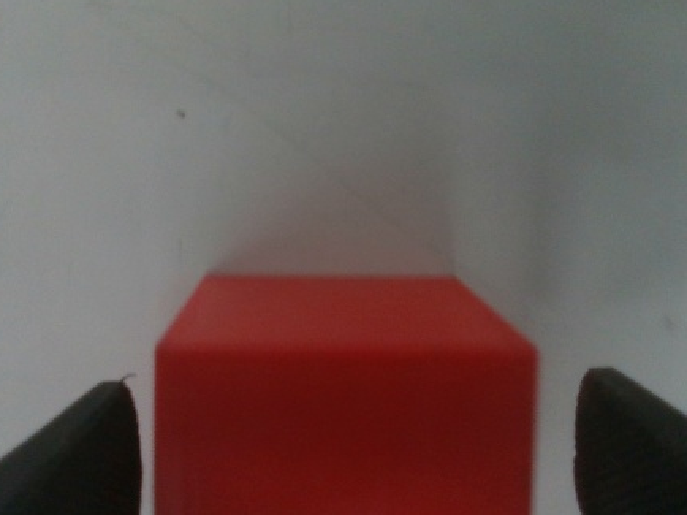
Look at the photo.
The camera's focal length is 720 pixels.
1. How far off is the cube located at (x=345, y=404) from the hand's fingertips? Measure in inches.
0.7 in
